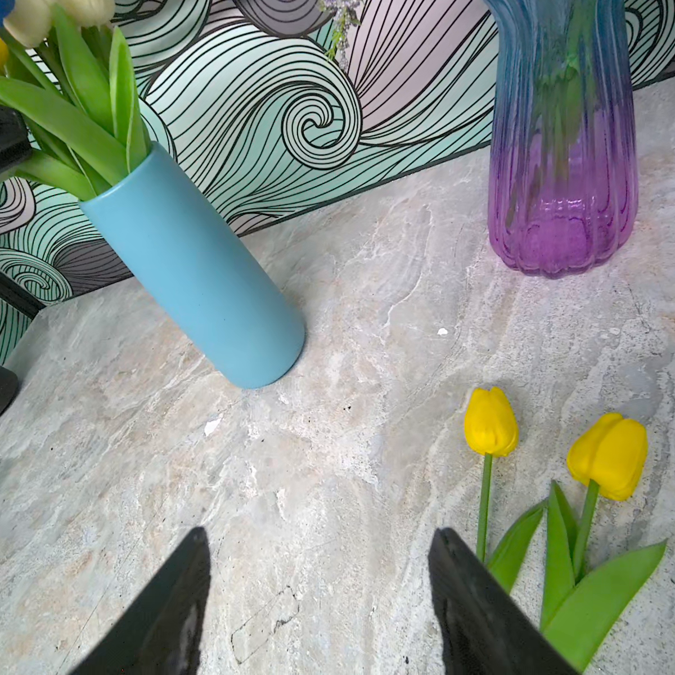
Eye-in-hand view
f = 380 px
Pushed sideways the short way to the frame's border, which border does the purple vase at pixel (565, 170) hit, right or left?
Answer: right
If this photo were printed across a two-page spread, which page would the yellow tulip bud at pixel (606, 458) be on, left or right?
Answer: right
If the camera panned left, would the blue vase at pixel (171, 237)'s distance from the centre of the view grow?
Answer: no
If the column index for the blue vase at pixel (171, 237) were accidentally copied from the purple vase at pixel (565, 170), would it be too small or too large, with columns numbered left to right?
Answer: too large
